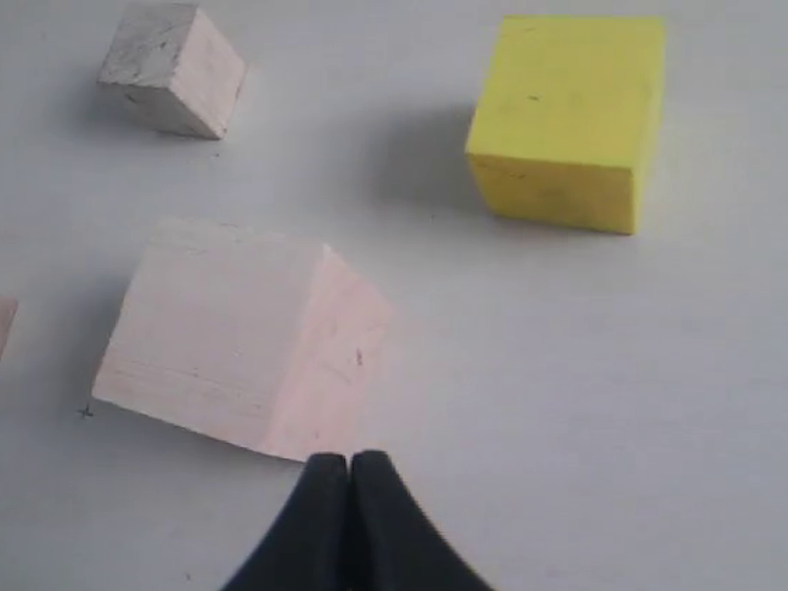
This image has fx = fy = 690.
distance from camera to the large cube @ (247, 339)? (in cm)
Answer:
25.6 centimetres
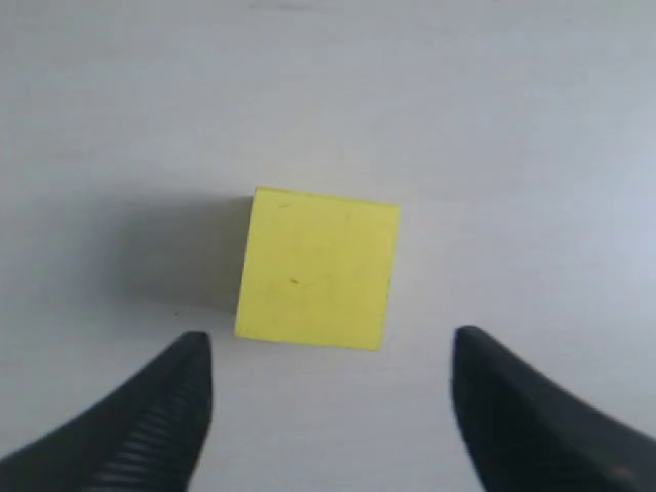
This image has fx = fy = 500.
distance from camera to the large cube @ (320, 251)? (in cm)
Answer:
20.6 centimetres
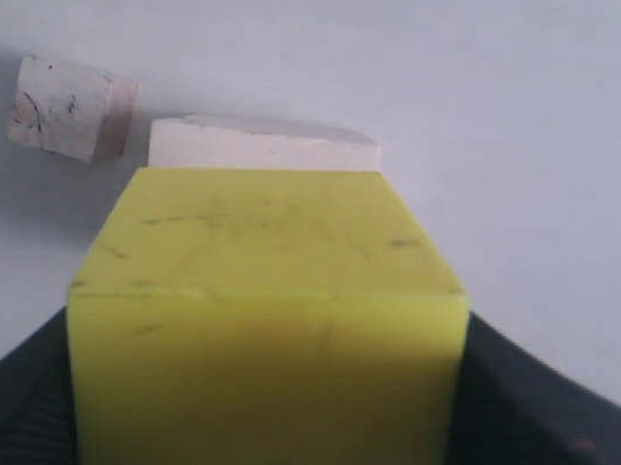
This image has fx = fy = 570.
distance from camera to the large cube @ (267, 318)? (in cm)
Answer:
8.1 centimetres
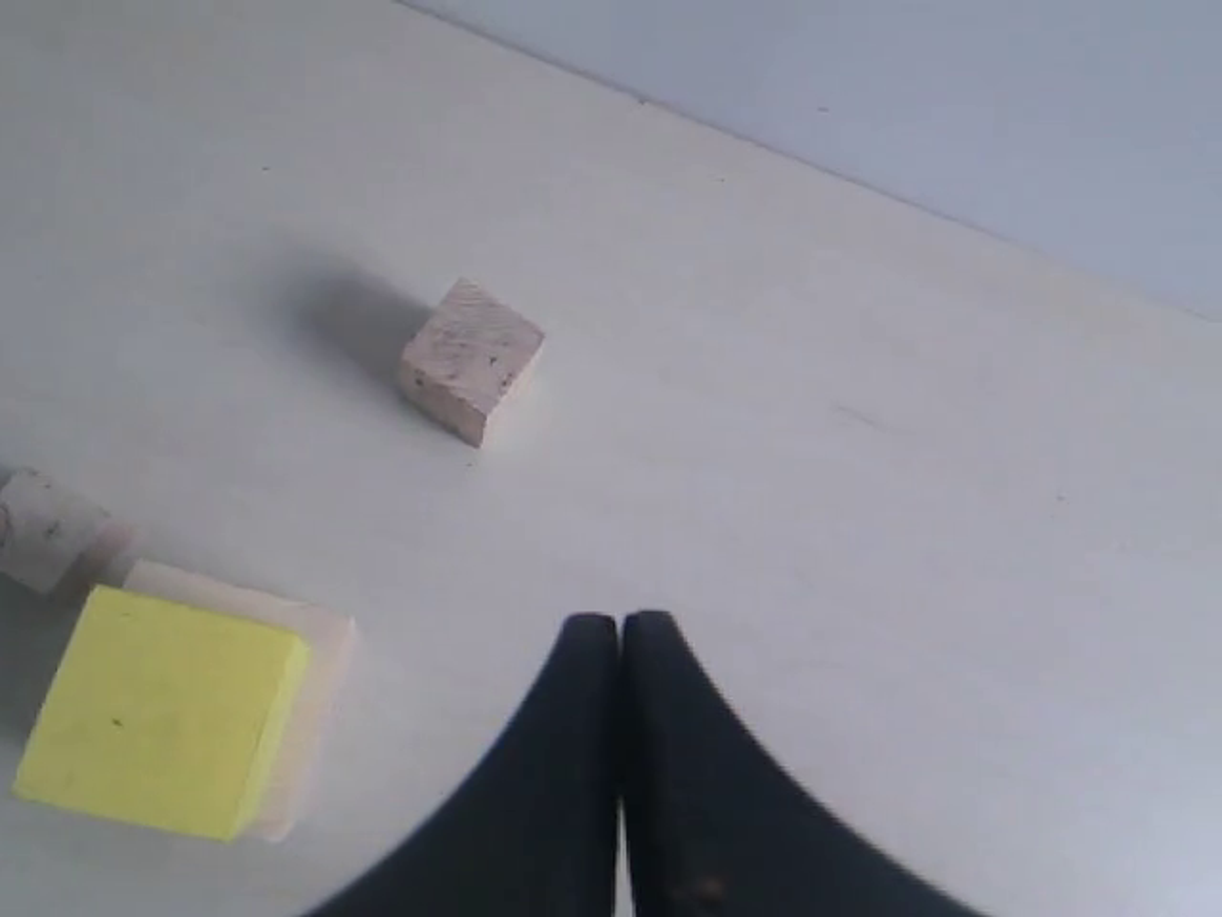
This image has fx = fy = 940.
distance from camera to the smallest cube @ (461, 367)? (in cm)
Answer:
42.1 centimetres
